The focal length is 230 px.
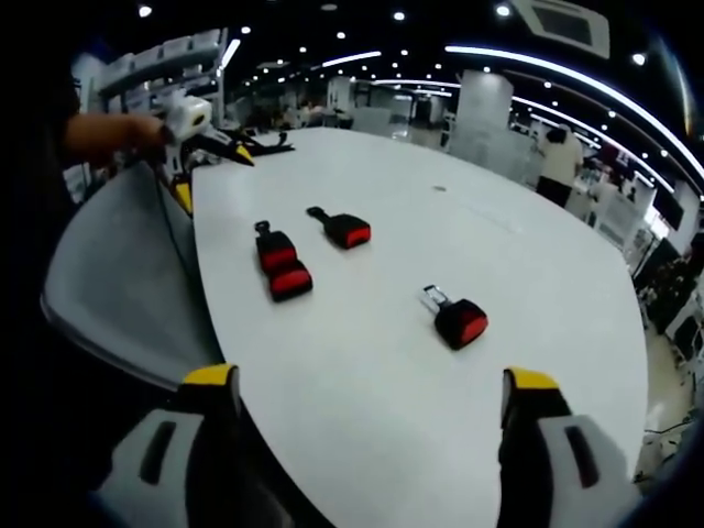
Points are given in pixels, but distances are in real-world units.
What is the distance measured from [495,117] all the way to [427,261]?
5.439 meters

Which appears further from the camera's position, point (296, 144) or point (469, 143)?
point (469, 143)

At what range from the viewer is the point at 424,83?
13.886 feet

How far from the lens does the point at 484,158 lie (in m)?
1.184

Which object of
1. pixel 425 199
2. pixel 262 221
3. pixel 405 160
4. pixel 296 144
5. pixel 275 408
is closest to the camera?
pixel 275 408

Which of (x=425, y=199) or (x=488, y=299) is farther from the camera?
(x=425, y=199)

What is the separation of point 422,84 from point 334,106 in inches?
90.33

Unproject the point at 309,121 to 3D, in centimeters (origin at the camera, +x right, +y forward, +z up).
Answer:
(-116.2, 447.7, 340.0)

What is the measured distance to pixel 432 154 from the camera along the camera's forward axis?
104.5cm

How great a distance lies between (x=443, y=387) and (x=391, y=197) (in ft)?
1.420

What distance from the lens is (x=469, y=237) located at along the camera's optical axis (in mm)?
412

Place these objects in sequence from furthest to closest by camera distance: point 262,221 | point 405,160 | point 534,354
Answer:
1. point 405,160
2. point 262,221
3. point 534,354

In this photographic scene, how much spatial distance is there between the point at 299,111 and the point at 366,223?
5.628 meters

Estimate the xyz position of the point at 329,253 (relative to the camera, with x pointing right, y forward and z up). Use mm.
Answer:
(-46, 342, 24)

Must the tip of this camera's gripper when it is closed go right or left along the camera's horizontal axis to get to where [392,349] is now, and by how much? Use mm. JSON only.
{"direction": "right", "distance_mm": 28}

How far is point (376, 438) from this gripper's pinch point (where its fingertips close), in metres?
0.084

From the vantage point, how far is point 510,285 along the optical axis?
0.311 metres

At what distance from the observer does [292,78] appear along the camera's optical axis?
410.3 centimetres

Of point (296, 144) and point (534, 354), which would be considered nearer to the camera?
point (534, 354)

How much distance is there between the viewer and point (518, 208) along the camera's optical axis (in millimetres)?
589

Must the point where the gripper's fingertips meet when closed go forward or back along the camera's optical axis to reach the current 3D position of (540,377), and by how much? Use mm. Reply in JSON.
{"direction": "back", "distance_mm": 51}

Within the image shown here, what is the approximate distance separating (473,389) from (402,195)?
18.14 inches

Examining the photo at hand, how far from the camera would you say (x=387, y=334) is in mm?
240

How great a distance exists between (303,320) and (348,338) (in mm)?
54

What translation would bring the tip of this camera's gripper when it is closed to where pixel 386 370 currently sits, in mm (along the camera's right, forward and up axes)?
(21, 82, -34)

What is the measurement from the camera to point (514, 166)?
1.036 m

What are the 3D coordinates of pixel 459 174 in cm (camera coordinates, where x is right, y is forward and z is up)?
(37.7, 78.2, 36.5)
